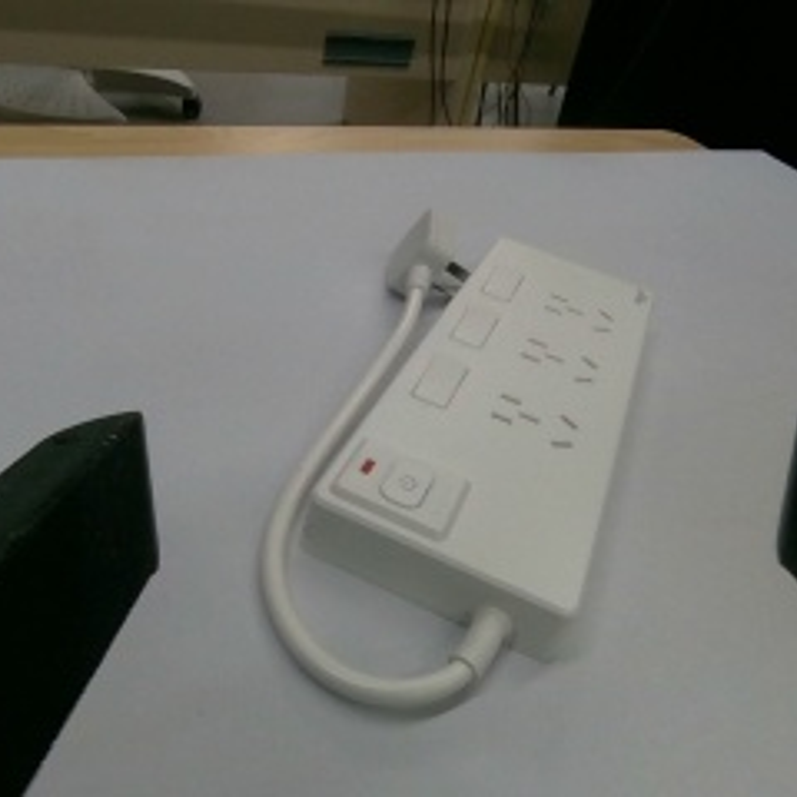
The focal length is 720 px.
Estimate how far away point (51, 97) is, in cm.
173.8
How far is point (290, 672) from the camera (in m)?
0.20
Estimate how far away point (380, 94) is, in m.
2.04
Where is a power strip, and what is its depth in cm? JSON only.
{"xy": [463, 489], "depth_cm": 23.1}
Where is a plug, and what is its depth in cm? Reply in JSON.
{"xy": [430, 244], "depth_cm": 33.7}
